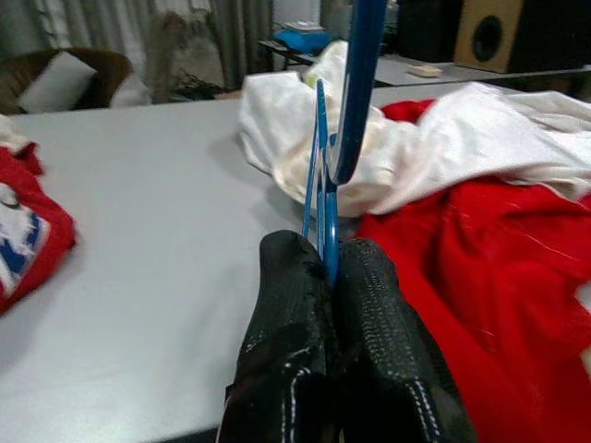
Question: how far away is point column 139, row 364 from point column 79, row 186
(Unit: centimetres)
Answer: about 27.3 centimetres

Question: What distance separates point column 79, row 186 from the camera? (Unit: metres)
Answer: about 0.402 metres

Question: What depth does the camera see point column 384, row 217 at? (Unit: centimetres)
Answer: about 28.6 centimetres

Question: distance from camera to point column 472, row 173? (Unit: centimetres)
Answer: about 29.4 centimetres

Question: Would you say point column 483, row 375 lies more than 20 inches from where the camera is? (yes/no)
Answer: no

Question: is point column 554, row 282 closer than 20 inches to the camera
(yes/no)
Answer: yes

